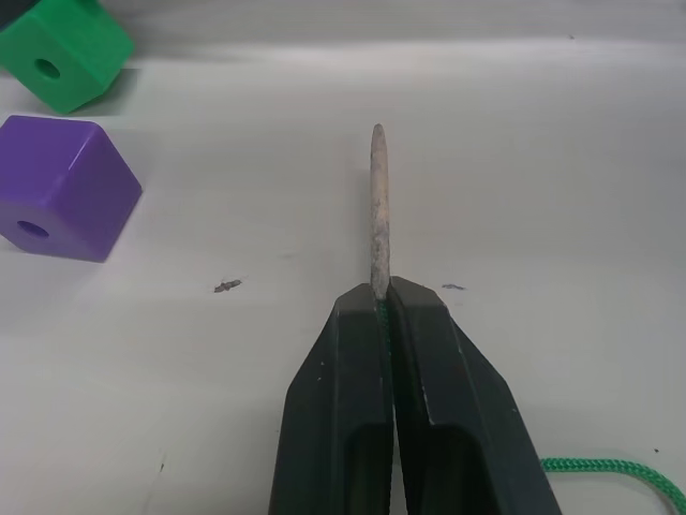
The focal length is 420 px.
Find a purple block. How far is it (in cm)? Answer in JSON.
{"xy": [64, 188], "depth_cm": 10.4}
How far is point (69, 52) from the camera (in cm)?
13.4
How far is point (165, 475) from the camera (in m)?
0.09
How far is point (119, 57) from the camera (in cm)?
14.9
